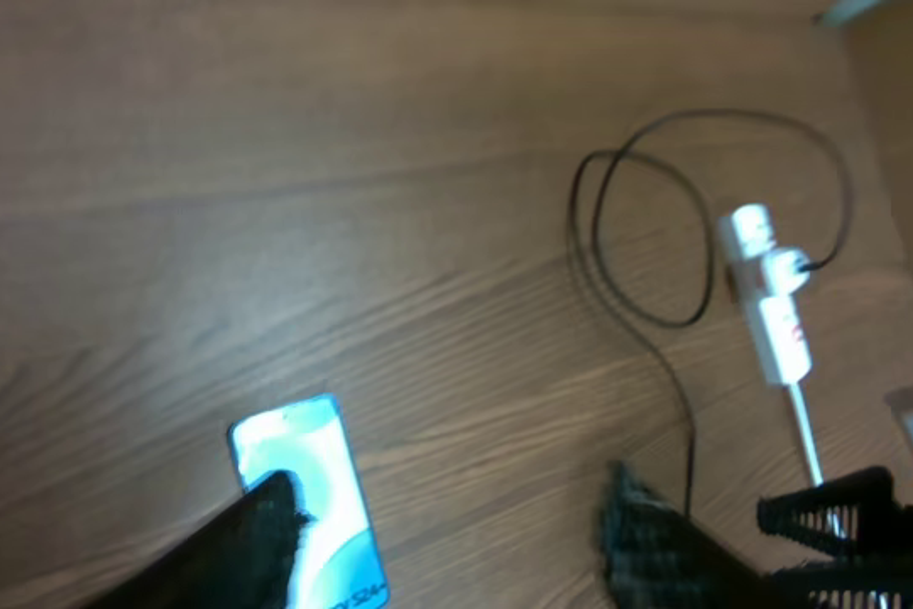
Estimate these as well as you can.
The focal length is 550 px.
(1) Lateral offset, tool tip to the phone in cm? Positive means left.
Solution: 11.8
(2) By how much should the gripper move forward to bring its tips level with the phone in cm?
Solution: 23.3
